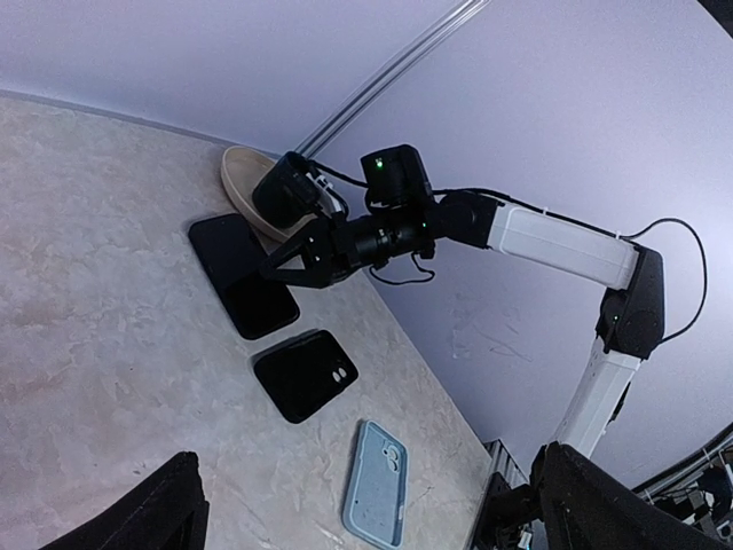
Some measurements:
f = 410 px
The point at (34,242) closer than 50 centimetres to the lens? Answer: Yes.
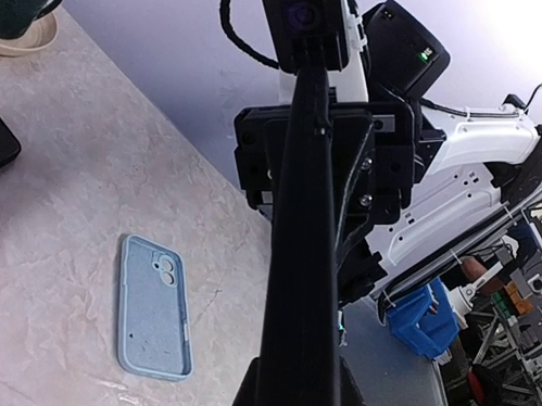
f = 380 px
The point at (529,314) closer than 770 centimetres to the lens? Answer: Yes.
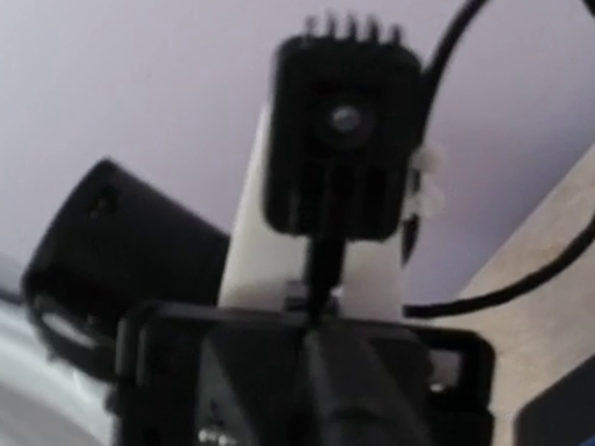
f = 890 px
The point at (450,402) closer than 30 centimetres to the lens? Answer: Yes.
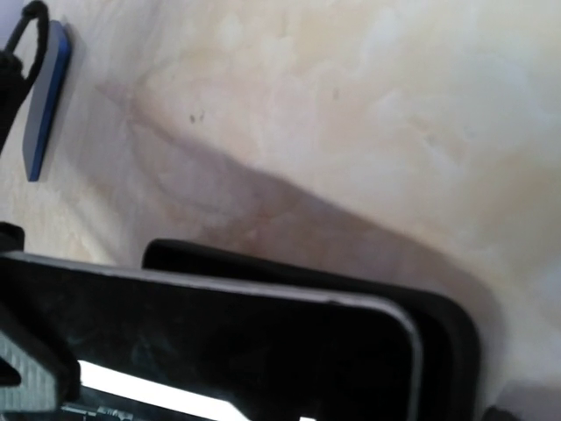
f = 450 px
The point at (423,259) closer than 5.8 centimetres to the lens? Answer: No.
